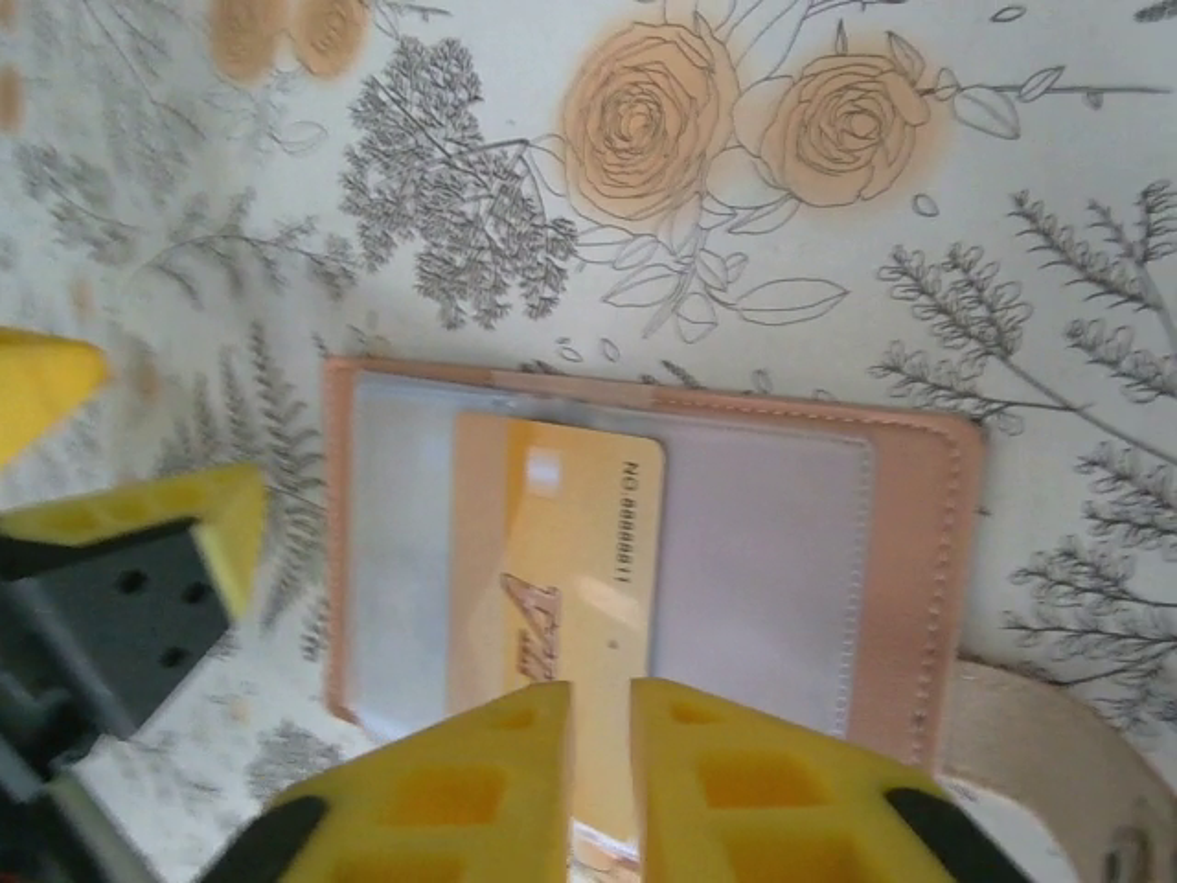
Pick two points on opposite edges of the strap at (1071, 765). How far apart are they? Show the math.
True size ≈ 1.8 cm
Edges: (1035, 812), (1104, 724)
Apparent size = sqrt((1104 - 1035)^2 + (812 - 724)^2) = 112 px
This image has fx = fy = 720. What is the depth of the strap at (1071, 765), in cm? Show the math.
Depth = focal length * true size / apparent size = 720 * 1.8 / 112 = 11.6 cm
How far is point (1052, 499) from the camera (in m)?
0.11
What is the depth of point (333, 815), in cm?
6.1
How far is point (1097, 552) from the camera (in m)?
0.11
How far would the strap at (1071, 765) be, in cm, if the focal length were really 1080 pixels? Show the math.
Depth = focal length * true size / apparent size = 1080 * 1.8 / 112 = 17.4 cm
